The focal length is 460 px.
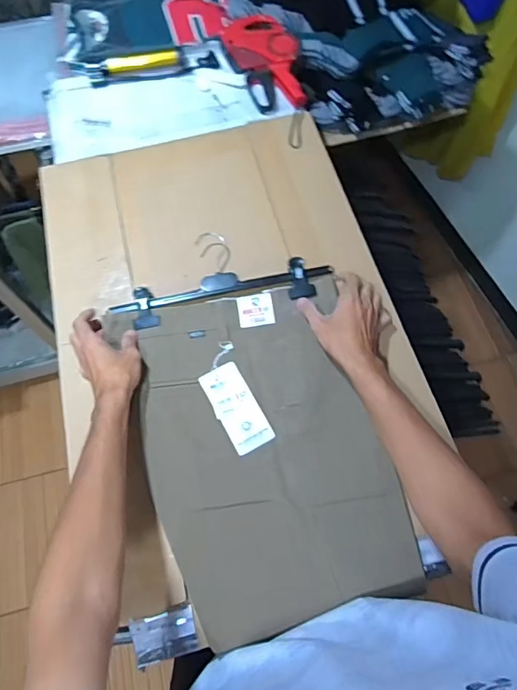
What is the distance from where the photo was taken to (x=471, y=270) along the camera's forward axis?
5.978 ft

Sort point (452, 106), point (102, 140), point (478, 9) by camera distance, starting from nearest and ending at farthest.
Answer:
1. point (102, 140)
2. point (452, 106)
3. point (478, 9)

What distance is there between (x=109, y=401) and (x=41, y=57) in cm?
105.4

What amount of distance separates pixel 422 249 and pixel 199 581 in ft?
5.94

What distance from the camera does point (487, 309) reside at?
68.98 inches

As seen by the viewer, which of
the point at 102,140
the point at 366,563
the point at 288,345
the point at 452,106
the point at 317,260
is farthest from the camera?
the point at 452,106

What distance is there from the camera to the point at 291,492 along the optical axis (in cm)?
58.2

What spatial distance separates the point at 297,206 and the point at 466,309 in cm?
125.2

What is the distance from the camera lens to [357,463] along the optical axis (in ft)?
1.94

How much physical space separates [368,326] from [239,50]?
618 mm

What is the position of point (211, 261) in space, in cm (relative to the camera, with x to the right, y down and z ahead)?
(-7.5, -13.4, 73.2)

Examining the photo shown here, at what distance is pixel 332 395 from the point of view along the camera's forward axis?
62.8 cm

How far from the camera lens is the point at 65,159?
841 millimetres

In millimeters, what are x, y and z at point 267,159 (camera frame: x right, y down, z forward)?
(17, -329, 811)

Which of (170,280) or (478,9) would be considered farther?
(478,9)

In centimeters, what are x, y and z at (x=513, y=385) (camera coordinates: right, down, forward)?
(91.3, 14.3, 163.3)

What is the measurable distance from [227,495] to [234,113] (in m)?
0.69

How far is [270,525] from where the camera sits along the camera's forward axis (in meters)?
0.57

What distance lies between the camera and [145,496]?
0.58 m

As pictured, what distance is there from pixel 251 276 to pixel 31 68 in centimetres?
89.1

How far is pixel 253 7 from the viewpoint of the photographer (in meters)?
0.97

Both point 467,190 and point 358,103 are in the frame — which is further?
point 467,190

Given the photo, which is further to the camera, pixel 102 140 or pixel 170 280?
pixel 102 140
